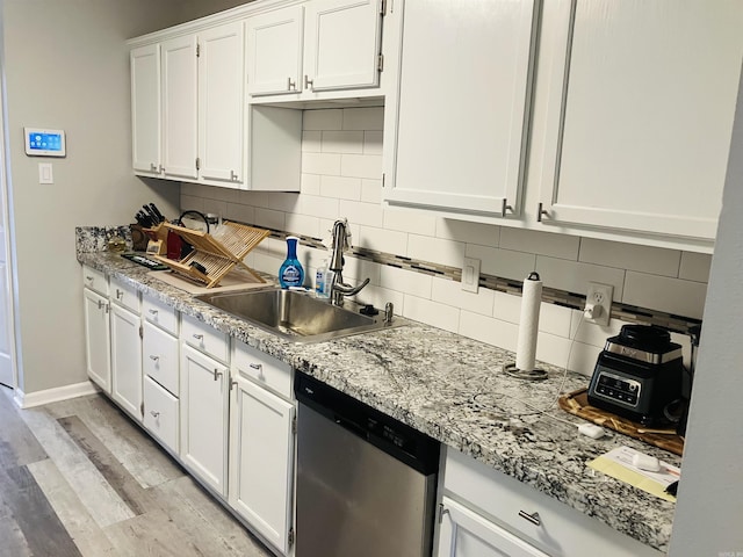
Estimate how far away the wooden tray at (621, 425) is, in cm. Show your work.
Edge pixels: (561, 395), (684, 446)
Physical size ~ 33.9 cm
Size in pixels = sqrt((684 - 561)**2 + (446 - 395)**2) = 133 px
Focal length ~ 590 px
Distance from the camera = focal length * physical size / size in pixels = 590 * 33.9 / 133 = 150.4 cm
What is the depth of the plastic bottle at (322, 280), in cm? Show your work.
Edge pixels: (321, 259), (321, 296)
Physical size ~ 17.1 cm
Size in pixels = 296 - 259 = 37 px
Distance from the camera = focal length * physical size / size in pixels = 590 * 17.1 / 37 = 272.7 cm
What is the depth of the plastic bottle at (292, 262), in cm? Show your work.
Edge pixels: (288, 236), (293, 287)
Physical size ~ 25.0 cm
Size in pixels = sqrt((293 - 288)**2 + (287 - 236)**2) = 51 px
Distance from the camera = focal length * physical size / size in pixels = 590 * 25.0 / 51 = 289.2 cm
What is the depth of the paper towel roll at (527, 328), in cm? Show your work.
Edge pixels: (534, 272), (524, 372)
Physical size ~ 30.6 cm
Size in pixels = sqrt((534 - 524)**2 + (372 - 272)**2) = 100 px
Distance from the camera = focal length * physical size / size in pixels = 590 * 30.6 / 100 = 180.5 cm
